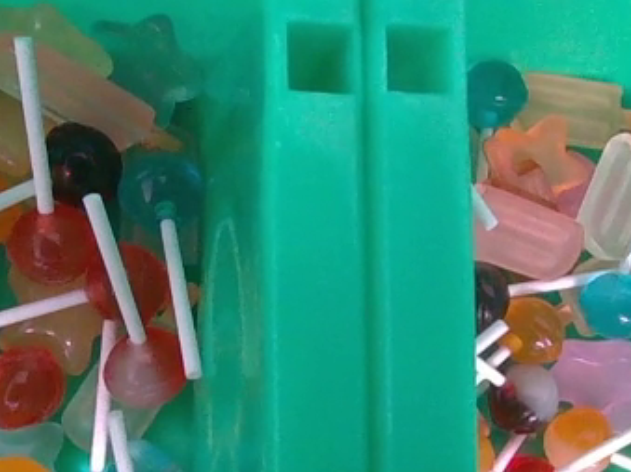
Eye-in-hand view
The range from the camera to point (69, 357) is 5.7 inches.
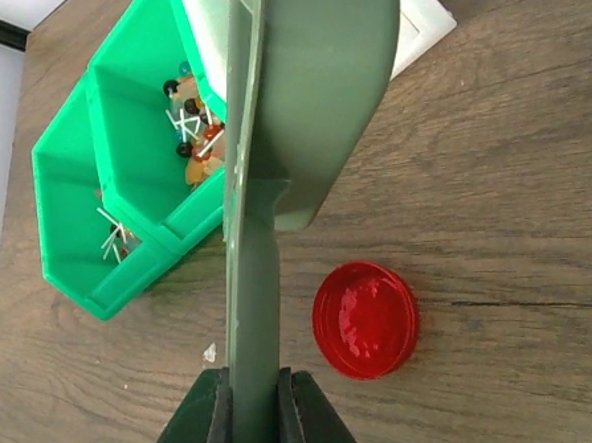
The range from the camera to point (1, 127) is 31.5 inches.
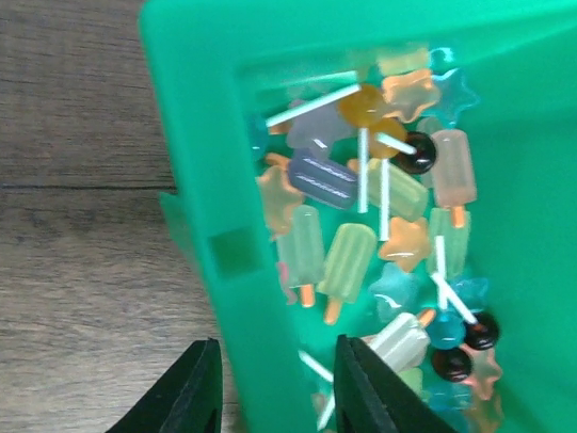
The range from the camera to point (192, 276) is 5.3 inches.
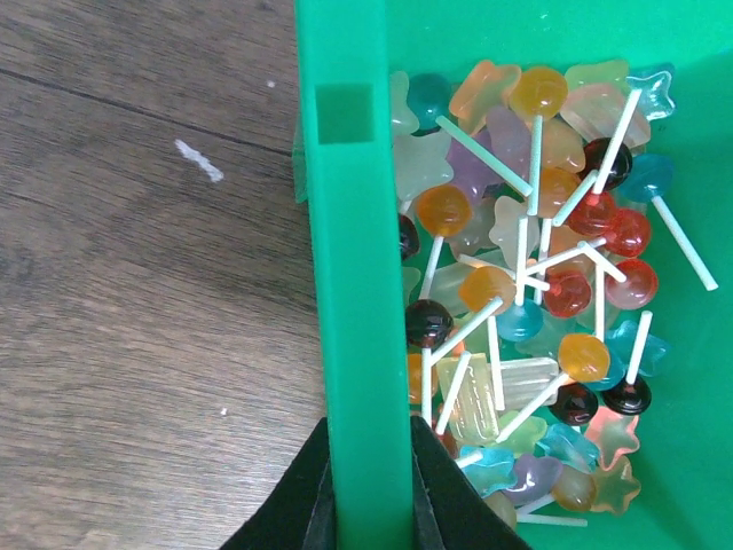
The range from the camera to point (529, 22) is 4.4 inches.
